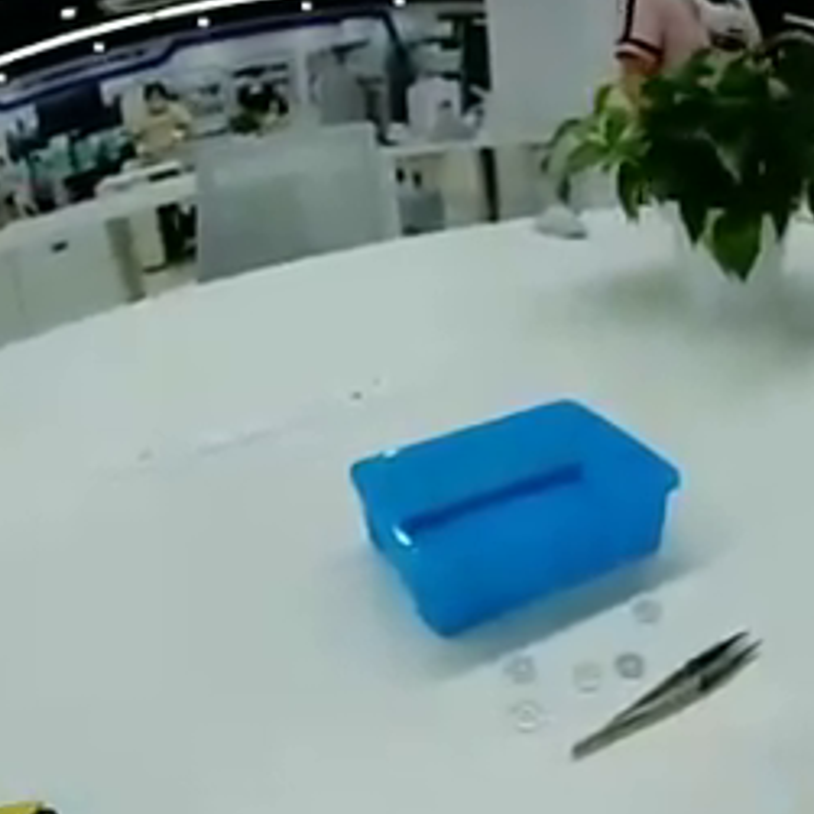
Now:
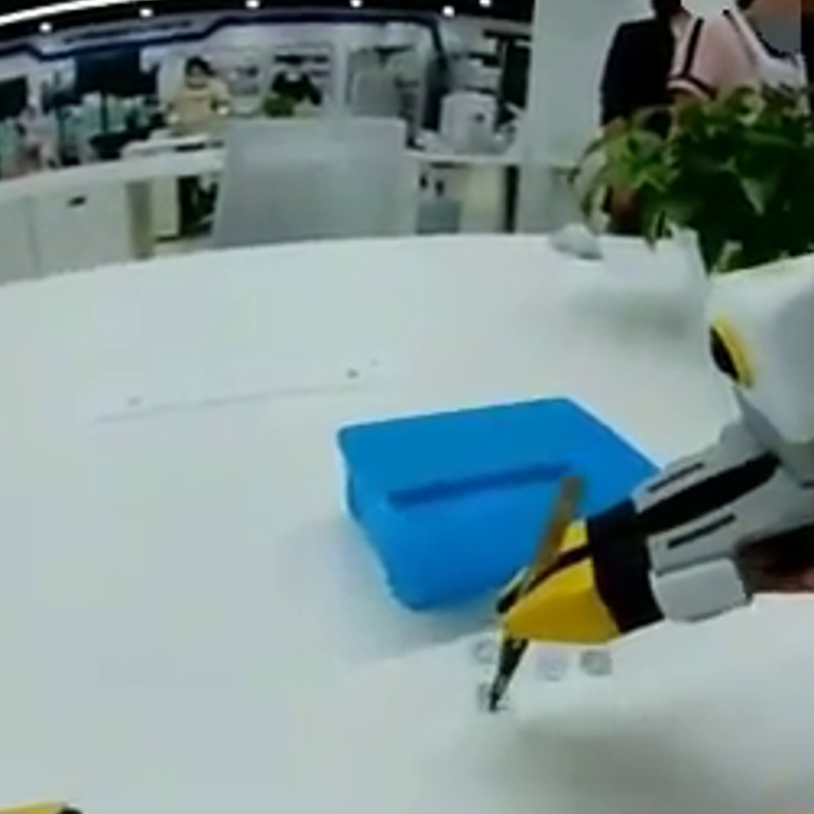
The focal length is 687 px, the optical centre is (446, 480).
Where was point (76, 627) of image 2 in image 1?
[122, 697]
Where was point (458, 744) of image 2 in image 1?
[502, 765]
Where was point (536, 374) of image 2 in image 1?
[538, 372]
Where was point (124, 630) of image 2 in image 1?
[170, 694]
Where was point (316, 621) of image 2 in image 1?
[352, 660]
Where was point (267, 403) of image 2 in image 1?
[275, 440]
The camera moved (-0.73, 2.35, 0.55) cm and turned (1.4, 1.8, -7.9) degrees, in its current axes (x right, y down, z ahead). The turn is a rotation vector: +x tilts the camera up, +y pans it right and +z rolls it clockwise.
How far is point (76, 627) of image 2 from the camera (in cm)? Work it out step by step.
In image 1: (122, 697)
Lens distortion: too large to triangulate
Estimated depth ≈ 32.8 cm
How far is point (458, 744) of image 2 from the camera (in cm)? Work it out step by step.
In image 1: (502, 765)
Lens distortion: too large to triangulate
Estimated depth ≈ 28.9 cm
